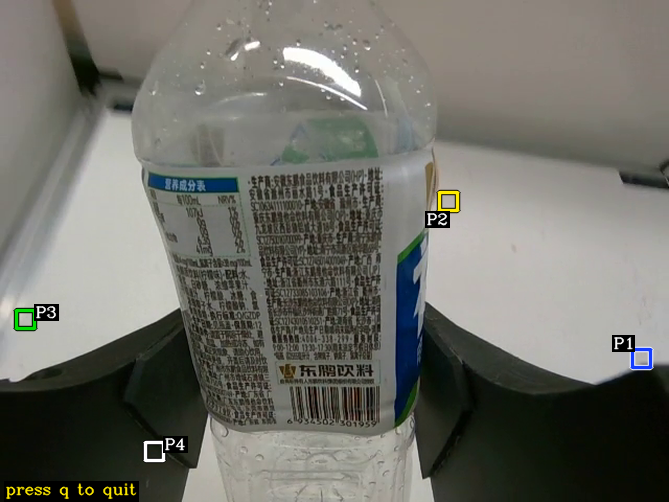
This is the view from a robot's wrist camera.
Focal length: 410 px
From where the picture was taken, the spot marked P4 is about nine centimetres away.
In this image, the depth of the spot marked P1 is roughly sixty-two centimetres.
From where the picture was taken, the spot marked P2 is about seventy centimetres away.
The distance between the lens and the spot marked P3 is fifty-two centimetres.
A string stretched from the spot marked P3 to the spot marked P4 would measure fifty-five centimetres.
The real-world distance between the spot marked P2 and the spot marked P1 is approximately thirty-eight centimetres.
